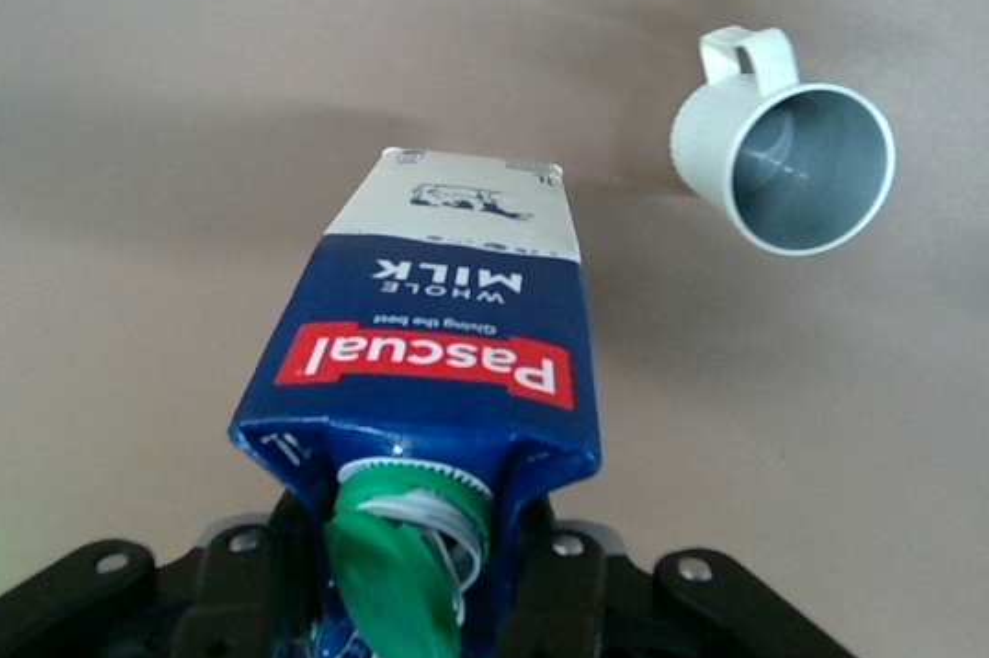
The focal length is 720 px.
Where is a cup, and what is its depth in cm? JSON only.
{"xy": [789, 157], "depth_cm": 42.3}
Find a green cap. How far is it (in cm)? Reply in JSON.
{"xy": [394, 585], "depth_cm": 11.5}
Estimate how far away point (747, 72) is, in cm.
37.9
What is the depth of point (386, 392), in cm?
12.4
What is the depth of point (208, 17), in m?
0.397
